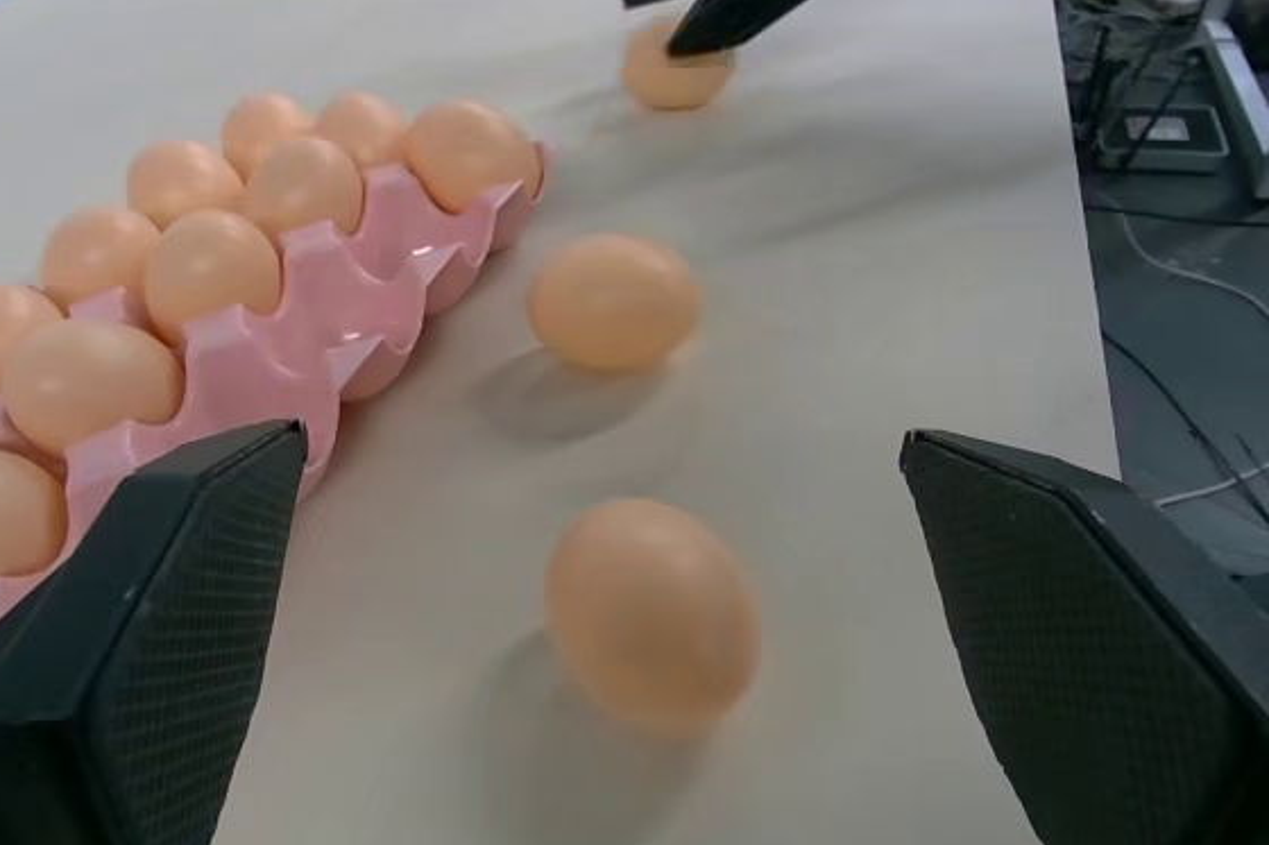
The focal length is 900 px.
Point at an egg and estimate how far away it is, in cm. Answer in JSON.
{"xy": [651, 603], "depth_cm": 15.6}
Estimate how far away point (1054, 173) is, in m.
0.32
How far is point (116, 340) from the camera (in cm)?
21.6
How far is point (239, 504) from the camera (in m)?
0.08
